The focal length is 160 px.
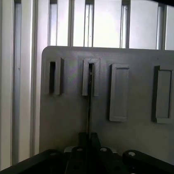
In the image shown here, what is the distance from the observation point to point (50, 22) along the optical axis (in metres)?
0.18

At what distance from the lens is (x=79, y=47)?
173 millimetres

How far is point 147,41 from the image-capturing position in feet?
0.60

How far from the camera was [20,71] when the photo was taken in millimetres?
178

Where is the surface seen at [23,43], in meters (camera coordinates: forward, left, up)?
(0.177, 0.071, 0.048)

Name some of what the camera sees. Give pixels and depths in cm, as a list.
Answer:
- grey holder plate (63, 119): 17.4 cm

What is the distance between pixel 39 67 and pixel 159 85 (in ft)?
0.42

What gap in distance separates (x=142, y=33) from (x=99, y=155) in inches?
5.48

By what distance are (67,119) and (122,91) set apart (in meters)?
0.06

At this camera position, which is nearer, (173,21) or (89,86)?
(89,86)

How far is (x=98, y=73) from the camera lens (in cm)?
15.1

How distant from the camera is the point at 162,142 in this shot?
0.18 metres

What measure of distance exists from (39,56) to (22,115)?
69 millimetres

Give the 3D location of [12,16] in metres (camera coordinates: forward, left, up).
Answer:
(0.176, 0.083, 0.079)

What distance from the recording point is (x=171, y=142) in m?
0.18

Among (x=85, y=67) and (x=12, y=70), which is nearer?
(x=85, y=67)

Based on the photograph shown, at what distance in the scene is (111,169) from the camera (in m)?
0.08
